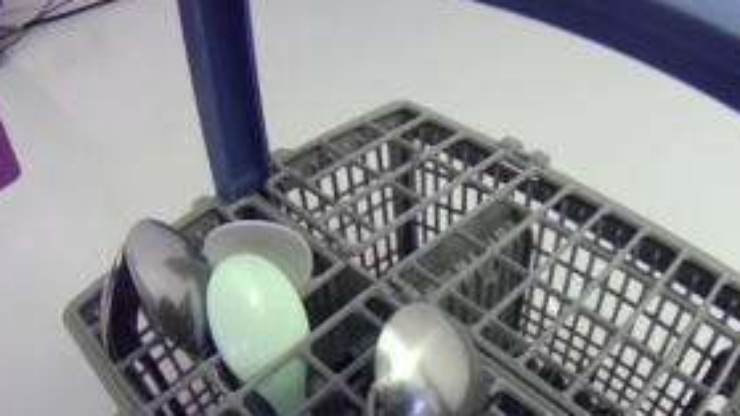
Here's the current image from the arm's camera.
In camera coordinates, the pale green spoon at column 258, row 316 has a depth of 13.5 centimeters.
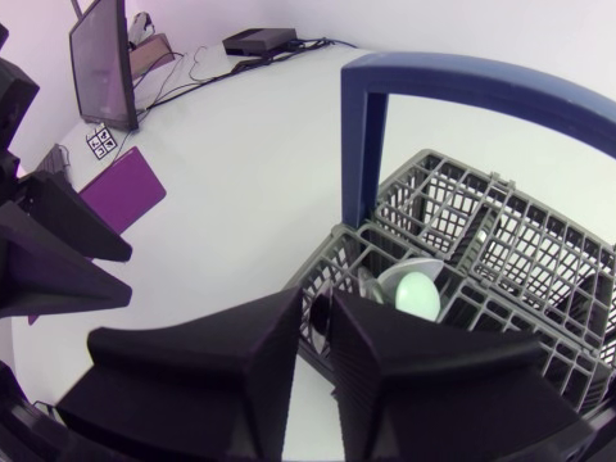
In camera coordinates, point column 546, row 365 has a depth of 8.5 centimeters.
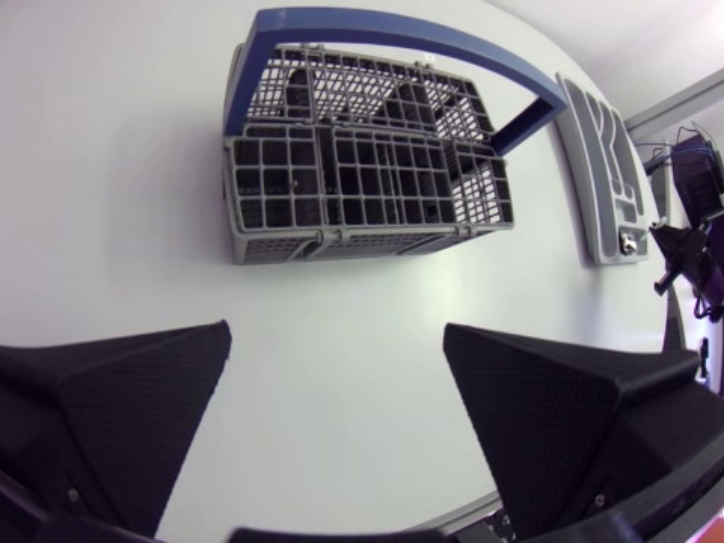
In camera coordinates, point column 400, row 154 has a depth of 23.6 centimeters.
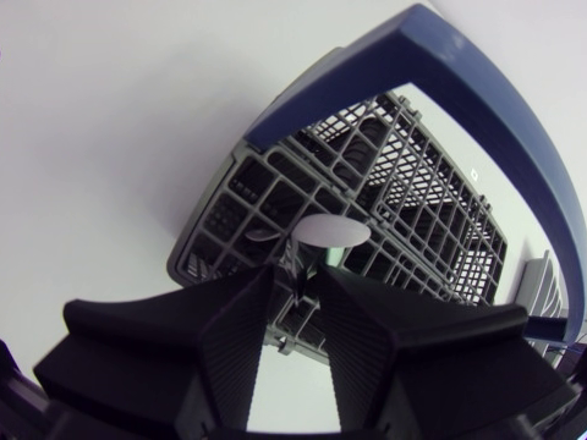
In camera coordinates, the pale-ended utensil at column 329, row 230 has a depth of 9.9 centimeters.
